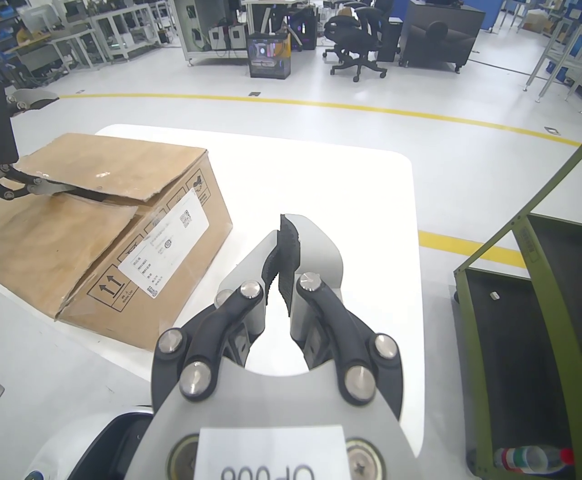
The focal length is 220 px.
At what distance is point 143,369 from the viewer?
0.283m

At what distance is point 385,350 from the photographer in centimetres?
6.7

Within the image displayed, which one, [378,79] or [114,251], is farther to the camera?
[378,79]

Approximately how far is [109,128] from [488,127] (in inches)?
99.73

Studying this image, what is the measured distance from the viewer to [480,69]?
8.056ft

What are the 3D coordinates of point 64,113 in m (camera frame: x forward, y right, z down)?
(2.451, -2.634, -1.465)

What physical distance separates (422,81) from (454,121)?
0.905 m

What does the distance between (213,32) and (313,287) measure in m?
3.748

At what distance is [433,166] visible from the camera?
54.89 inches

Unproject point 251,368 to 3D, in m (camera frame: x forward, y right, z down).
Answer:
(0.279, -0.040, 0.174)

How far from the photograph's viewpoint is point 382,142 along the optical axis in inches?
62.66

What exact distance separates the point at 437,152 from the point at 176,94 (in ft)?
8.735

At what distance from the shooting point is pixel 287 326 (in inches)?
12.04

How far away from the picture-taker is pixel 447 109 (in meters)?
1.855

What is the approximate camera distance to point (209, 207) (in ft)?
1.083

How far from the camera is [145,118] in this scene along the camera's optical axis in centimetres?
210.9

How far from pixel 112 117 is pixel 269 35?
188.5 cm

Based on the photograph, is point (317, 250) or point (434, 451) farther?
point (434, 451)

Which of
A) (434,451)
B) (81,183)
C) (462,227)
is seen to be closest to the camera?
(81,183)

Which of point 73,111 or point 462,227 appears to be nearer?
point 462,227

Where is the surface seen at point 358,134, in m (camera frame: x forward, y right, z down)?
(1.672, 0.596, -0.773)

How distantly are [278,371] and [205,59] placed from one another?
13.573 ft

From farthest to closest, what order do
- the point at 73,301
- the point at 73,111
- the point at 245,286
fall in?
the point at 73,111 > the point at 73,301 > the point at 245,286
